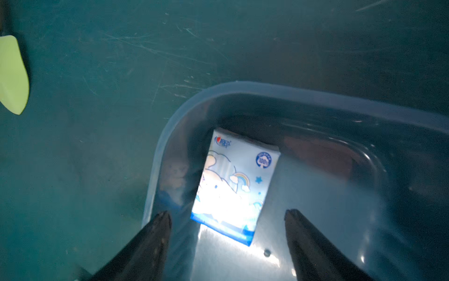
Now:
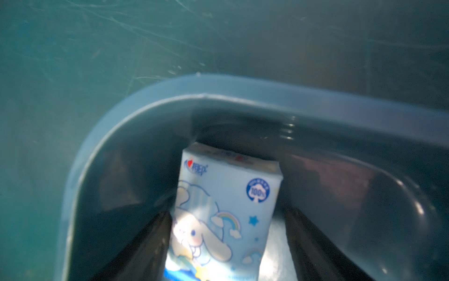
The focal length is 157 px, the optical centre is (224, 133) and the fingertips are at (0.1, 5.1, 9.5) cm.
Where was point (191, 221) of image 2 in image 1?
[215, 178]
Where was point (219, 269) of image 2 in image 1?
[231, 213]
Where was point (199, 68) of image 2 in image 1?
[206, 77]
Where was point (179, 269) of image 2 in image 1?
[203, 213]
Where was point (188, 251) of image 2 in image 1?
[211, 200]
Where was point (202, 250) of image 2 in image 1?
[221, 199]
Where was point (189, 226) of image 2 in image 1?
[214, 182]
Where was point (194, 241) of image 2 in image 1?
[216, 192]
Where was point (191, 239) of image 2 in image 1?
[214, 191]
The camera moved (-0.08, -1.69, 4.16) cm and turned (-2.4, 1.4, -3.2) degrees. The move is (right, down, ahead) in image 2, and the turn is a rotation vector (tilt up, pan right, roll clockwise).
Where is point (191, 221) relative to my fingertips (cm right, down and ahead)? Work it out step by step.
Match in image 1: (215, 178)
Lens distortion: small
Without the rotation = (215, 178) rotated by (2.4, -1.4, 3.2) degrees = (209, 170)
Shift in y = 170 - 221 = -51 px
Pixels from centre = 170 - 133 = 37 px
Depth = (focal length * move down - pixels from centre * move ahead) / shift = (157 * (-1.69) - 37 * 4.16) / (-51) = (-265.33 - 153.92) / (-51) = -419.25 / (-51) = 8.2 cm
Right of the camera: about -1.7 cm
Down from the camera: about 4.3 cm
Offset = (right, down, depth) - fingertips = (-1.7, 4.3, 8.2) - (0.1, 5.1, 9.5) = (-1.8, -0.8, -1.3) cm
Is that point where the fingertips would close? maybe
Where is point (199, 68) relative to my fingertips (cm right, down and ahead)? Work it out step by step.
Match in image 1: (206, 77)
Lens distortion: small
Without the rotation = (206, 77) rotated by (2.4, -1.4, 3.2) degrees = (205, 68)
Shift in x = 205 - 199 = 6 px, too small to triangulate
Estimated depth: about 10.7 cm
Right of the camera: about -1.7 cm
Down from the camera: about -4.1 cm
Offset = (right, down, depth) - fingertips = (-1.7, -4.1, 10.7) - (0.1, 5.1, 9.5) = (-1.8, -9.2, 1.2) cm
Is that point where the fingertips would close? no
